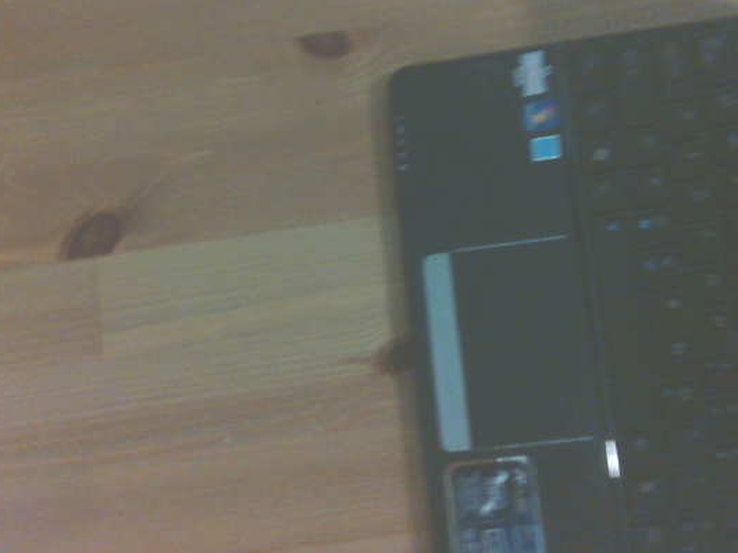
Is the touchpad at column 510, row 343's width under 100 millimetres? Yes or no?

Yes

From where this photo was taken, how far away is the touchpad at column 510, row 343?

Approximately 14.2 inches

